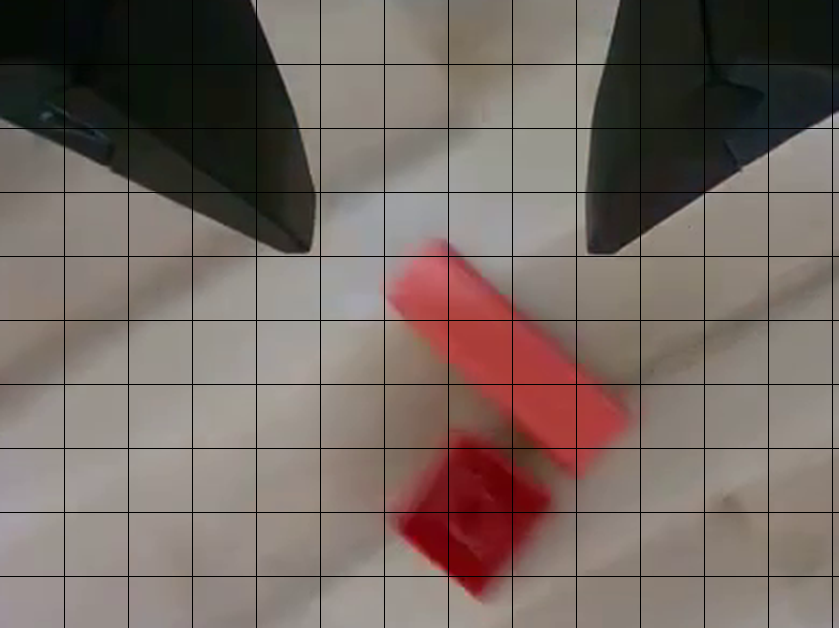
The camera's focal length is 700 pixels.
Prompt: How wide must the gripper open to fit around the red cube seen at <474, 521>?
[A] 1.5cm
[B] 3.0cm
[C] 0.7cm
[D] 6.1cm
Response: B

